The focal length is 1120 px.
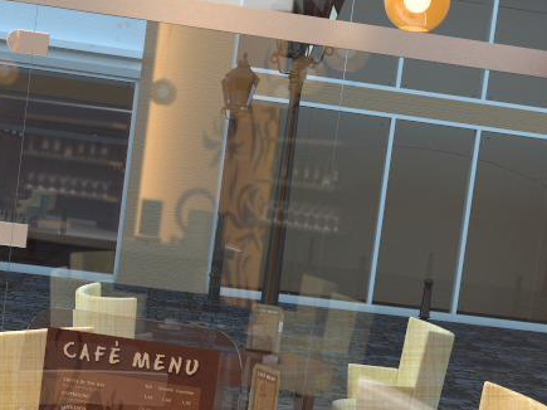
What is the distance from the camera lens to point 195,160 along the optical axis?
19.5 feet

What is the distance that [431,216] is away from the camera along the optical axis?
6098 millimetres

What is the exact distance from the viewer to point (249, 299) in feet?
19.7

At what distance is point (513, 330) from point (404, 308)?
64 centimetres

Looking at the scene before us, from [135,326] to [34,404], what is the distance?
5.9 inches

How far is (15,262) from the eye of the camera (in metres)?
5.87

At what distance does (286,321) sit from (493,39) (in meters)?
1.90

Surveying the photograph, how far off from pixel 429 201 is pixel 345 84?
0.78m

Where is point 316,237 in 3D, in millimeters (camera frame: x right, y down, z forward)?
(232, 175, 6032)

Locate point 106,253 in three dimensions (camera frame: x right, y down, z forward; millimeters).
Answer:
(-886, 258, 5917)

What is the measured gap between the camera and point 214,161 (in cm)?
597

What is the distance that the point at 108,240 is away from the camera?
5917mm

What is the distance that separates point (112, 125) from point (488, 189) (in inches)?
81.3

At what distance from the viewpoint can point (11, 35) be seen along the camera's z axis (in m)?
5.84

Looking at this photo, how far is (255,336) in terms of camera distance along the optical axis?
237 inches

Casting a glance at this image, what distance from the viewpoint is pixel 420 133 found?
19.9ft

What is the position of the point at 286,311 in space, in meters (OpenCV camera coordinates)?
(0.07, 0.58, 6.02)

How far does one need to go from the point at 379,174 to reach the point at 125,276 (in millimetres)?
1473
